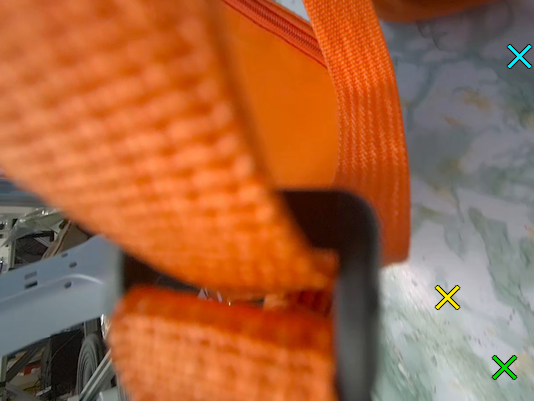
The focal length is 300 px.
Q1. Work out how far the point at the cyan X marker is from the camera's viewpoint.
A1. approx. 18.4 cm

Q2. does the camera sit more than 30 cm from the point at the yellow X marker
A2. no

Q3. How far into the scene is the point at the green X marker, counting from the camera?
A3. approx. 19.3 cm

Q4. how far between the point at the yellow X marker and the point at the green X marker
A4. approx. 5.2 cm

